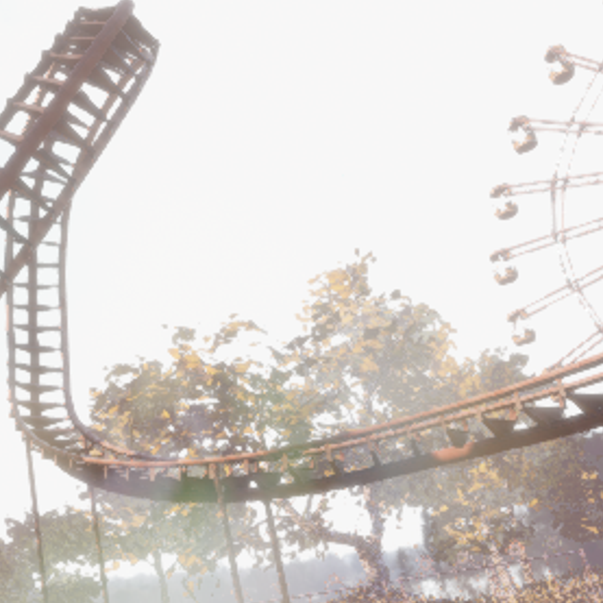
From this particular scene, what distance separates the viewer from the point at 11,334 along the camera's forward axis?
2489cm

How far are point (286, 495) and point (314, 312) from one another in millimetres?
57310

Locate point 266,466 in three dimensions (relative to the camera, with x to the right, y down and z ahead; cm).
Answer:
(-302, 1384, 5714)

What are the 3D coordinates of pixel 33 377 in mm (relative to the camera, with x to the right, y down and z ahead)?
(-10277, 2852, 25267)

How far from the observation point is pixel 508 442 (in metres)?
15.5

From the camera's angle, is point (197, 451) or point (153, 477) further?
point (197, 451)

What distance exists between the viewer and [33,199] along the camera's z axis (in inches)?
585

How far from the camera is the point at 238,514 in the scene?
7507cm

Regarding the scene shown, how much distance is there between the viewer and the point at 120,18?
58.0ft

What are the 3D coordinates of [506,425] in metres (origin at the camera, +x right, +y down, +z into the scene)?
(4.21, 2.79, 15.92)

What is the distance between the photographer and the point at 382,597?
186ft

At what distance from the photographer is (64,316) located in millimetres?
26337

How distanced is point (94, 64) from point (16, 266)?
196 inches

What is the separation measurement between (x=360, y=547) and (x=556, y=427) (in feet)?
156

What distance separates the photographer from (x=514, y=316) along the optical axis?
210 ft

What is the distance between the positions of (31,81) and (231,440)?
3795 centimetres

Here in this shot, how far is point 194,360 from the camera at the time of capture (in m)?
47.4

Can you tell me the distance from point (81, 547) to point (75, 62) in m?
63.4

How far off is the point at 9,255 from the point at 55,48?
34.5ft
